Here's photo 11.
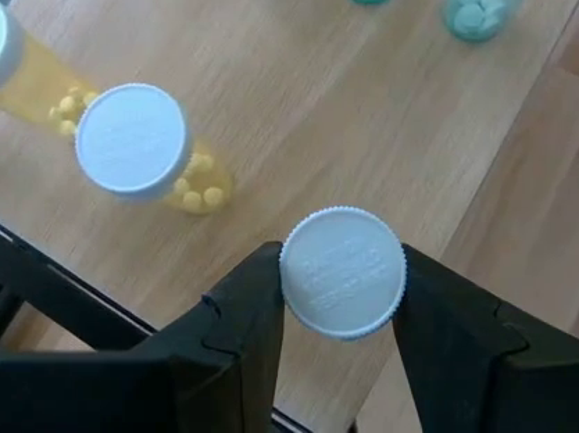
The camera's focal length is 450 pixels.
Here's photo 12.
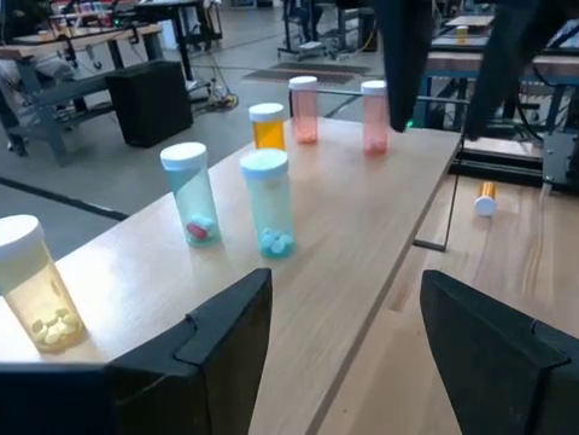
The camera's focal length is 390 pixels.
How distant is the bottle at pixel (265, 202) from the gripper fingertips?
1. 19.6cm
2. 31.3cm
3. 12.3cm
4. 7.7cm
3.
